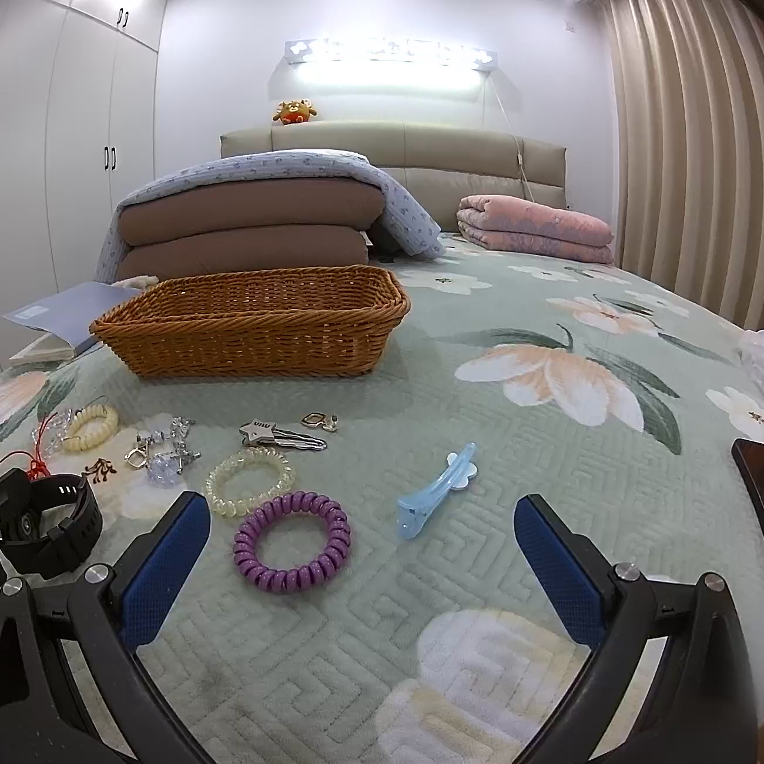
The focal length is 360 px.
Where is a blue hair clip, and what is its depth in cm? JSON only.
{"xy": [437, 491], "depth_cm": 17.2}
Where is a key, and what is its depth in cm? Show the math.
Position in the image: (281, 435)
Endpoints: (239, 432), (321, 439)
Size in pixels = sqrt((321 - 239)^2 + (439 - 432)^2) = 82 px
Actual size ≈ 5.2 cm
Distance from the camera = focal length * actual size / size in pixels = 360 * 5.2 / 82 = 22.8 cm
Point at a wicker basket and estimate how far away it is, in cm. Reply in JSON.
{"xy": [255, 329], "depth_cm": 25.6}
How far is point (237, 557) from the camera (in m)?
0.139
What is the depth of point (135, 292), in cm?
54.5
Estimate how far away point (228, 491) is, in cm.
18.3
